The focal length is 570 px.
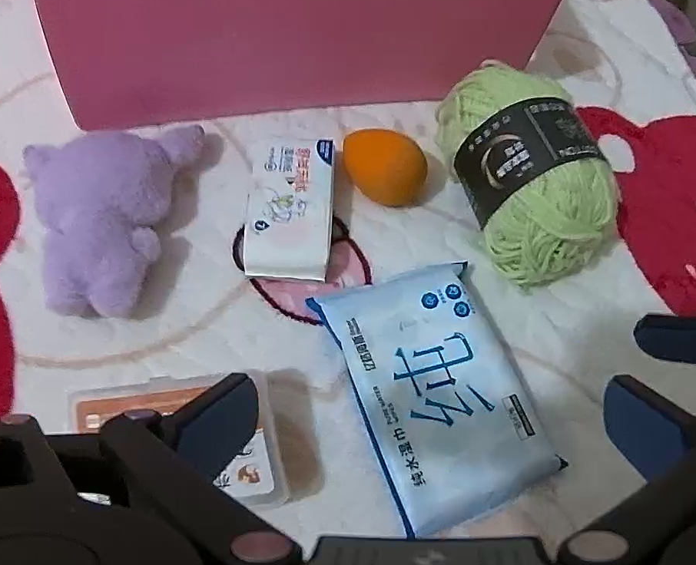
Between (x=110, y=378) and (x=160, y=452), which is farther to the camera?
(x=110, y=378)

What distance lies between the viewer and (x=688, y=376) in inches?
11.40

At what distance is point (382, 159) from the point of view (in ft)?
0.982

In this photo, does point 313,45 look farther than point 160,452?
Yes

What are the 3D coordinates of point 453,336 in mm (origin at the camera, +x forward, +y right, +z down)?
(270, 50, 26)

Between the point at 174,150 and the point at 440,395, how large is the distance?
0.615ft

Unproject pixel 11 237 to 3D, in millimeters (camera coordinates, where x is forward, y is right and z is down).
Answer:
(283, -191, -23)

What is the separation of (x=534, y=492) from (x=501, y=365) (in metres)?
0.066

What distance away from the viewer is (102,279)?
25.6 centimetres

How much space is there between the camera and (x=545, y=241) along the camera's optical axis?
26.8cm

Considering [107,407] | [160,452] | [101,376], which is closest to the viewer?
[160,452]

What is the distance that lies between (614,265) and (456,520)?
0.588 ft

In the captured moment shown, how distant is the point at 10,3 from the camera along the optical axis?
13.63 inches

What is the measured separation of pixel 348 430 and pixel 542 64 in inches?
11.57

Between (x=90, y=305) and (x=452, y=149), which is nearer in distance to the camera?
(x=90, y=305)

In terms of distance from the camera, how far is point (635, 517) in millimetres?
64

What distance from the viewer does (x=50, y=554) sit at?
0.058 meters

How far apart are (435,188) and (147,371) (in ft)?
0.622

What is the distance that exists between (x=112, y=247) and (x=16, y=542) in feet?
0.716

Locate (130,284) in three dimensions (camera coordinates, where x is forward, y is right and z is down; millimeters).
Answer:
(261, -104, 2)

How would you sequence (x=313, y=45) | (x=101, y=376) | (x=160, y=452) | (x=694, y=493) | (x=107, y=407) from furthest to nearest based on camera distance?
(x=313, y=45) → (x=101, y=376) → (x=107, y=407) → (x=160, y=452) → (x=694, y=493)

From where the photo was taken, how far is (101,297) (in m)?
0.256

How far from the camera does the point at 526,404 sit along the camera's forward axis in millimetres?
259
